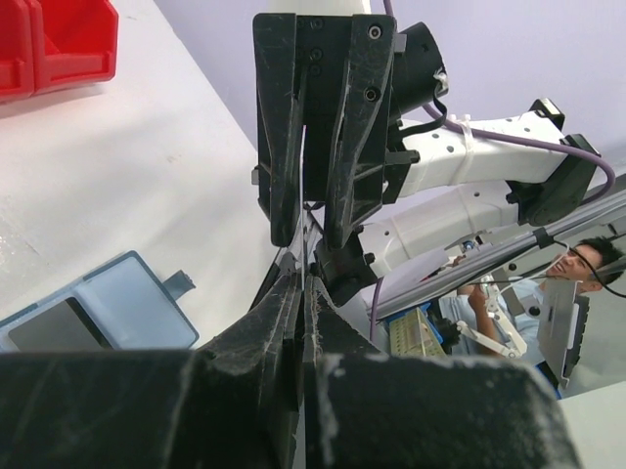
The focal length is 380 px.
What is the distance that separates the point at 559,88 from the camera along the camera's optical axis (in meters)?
0.656

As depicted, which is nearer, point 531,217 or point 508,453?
point 508,453

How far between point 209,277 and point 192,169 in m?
0.164

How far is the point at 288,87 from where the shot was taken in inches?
7.01

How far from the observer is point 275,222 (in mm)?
155

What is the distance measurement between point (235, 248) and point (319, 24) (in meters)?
0.364

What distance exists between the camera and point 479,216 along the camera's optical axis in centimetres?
46.1

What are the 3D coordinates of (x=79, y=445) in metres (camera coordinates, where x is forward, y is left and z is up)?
(0.030, 0.019, -0.016)

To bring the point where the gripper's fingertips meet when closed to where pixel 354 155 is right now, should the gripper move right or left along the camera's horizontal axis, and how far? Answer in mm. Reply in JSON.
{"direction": "right", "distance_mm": 21}

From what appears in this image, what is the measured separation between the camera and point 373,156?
21.5 centimetres

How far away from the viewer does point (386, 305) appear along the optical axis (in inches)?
33.81

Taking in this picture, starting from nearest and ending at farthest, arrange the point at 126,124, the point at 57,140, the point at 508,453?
the point at 508,453 < the point at 57,140 < the point at 126,124

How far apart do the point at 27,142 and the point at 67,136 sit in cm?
4.3

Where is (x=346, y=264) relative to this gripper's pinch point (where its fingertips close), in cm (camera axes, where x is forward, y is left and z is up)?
(34.7, -4.3, -1.7)

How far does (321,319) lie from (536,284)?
0.943 m

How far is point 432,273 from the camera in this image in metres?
0.863

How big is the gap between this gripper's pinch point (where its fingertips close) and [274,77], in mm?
98

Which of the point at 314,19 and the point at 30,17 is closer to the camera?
the point at 314,19

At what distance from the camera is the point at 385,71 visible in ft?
0.608

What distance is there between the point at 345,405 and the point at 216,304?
0.422 metres

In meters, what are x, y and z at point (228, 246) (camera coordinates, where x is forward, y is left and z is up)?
(0.506, 0.117, -0.011)

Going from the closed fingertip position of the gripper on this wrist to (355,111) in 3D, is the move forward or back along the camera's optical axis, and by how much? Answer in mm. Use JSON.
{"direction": "forward", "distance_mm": 29}

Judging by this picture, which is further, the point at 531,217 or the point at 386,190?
the point at 531,217

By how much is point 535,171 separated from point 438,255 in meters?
0.463

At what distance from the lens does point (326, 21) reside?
193 mm

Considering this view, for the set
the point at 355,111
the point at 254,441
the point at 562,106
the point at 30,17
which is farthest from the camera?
the point at 562,106

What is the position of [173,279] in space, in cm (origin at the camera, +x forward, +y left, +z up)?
(36.0, 13.5, -3.9)
